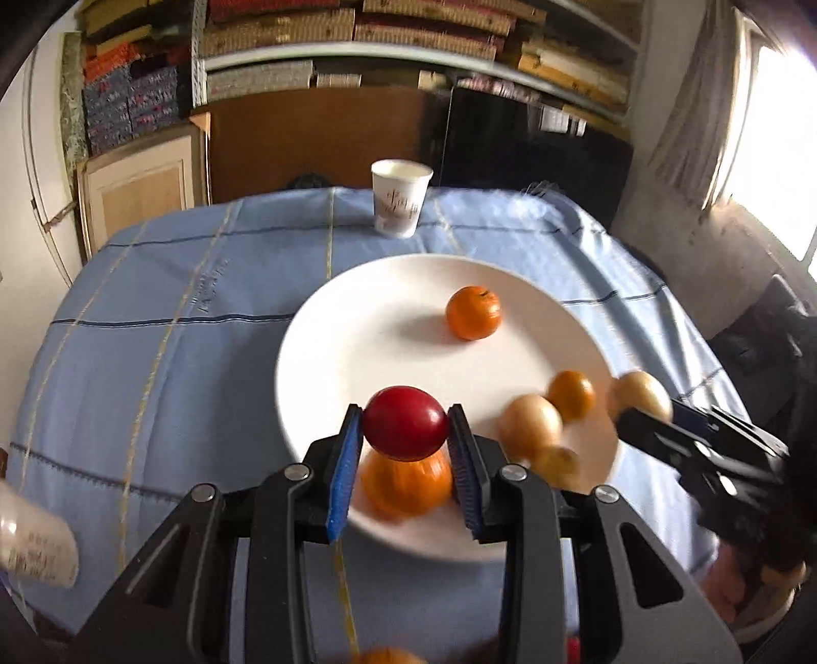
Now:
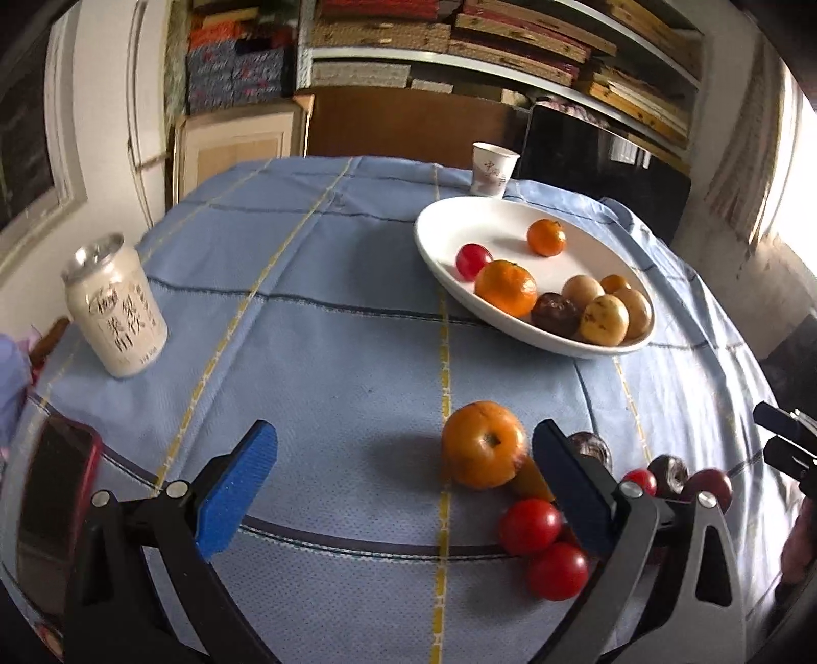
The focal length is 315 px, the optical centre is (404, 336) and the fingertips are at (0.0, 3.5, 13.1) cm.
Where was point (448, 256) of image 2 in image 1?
[340, 377]
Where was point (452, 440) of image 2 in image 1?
out of view
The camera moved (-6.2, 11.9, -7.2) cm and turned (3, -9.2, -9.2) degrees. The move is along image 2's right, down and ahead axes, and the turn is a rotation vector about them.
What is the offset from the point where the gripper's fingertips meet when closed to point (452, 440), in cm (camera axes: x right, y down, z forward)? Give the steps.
Match in image 1: out of view, so can't triangulate
Estimated depth ≈ 14.2 cm
Right of the camera ≈ 2.3 cm
Down from the camera ≈ 4.9 cm
From the fingertips = (right, down, depth) - fingertips = (2.3, 4.9, 14.2) - (0.0, 3.5, 13.1) = (2.3, 1.4, 1.1) cm
If I closed now, would that point be between the fingertips? maybe
